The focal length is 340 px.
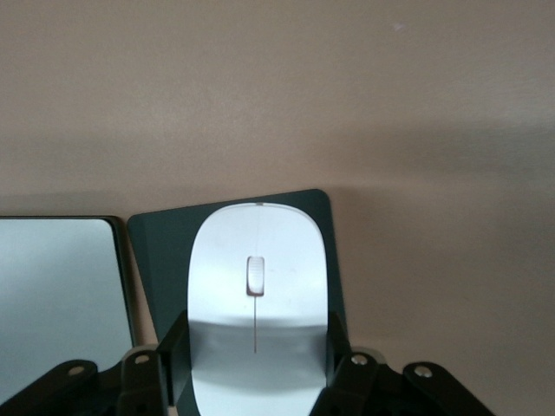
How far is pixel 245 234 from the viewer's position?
12.9 centimetres

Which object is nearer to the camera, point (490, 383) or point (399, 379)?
point (399, 379)

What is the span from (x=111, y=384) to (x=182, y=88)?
0.638 feet

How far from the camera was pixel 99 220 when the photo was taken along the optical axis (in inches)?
10.09

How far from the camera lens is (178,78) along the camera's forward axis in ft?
0.78

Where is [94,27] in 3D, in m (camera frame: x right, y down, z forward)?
(-0.133, -0.132, 0.238)

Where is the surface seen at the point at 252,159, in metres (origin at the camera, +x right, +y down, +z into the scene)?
(-0.020, -0.037, 0.242)

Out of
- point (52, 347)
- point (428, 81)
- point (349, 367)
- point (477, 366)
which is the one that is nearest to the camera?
point (349, 367)

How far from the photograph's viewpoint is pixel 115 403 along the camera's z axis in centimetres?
10.3

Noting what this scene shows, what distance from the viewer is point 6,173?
0.27 m

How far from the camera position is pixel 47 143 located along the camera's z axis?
0.861 feet

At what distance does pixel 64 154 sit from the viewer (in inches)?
10.32

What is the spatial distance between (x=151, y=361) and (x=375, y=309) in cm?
18.4

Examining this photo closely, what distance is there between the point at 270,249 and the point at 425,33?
0.18 meters

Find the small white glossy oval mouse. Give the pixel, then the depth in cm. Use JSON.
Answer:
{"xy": [258, 294], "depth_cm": 12.8}

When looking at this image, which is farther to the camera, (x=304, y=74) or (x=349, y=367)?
(x=304, y=74)

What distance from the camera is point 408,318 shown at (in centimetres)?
25.1
